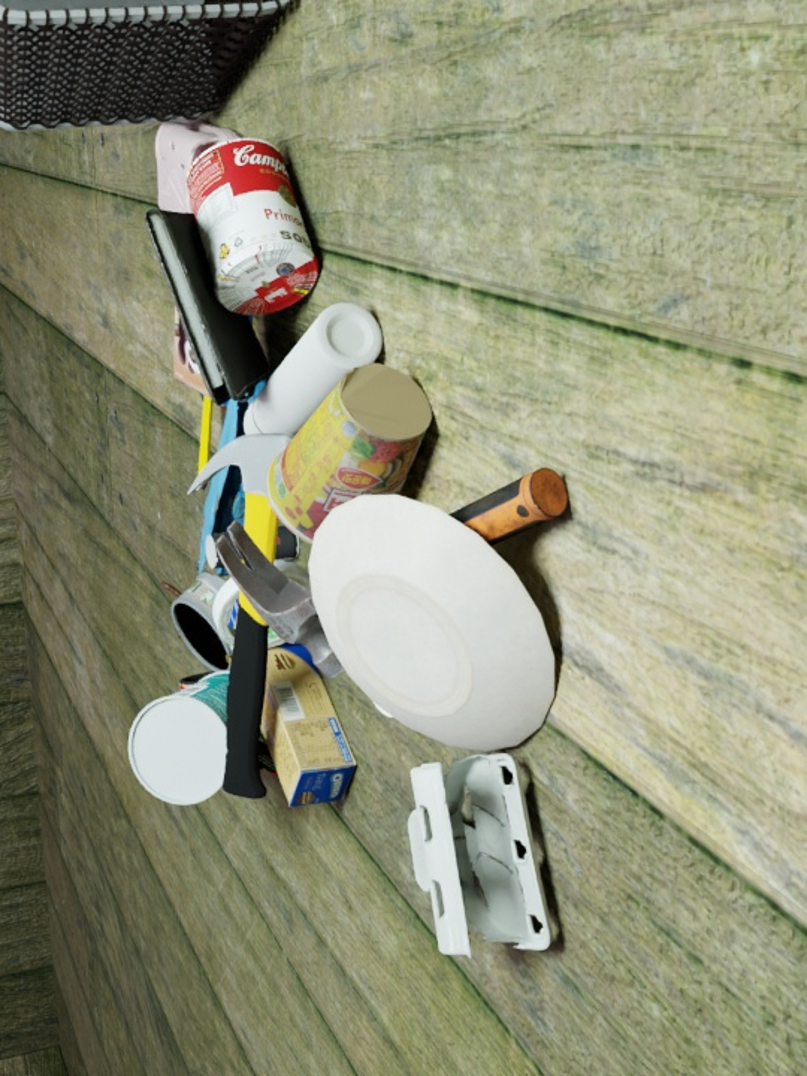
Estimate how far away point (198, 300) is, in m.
1.145
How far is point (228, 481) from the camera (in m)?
1.316
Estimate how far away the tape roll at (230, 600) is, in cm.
121.3
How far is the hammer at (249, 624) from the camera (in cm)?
116.0
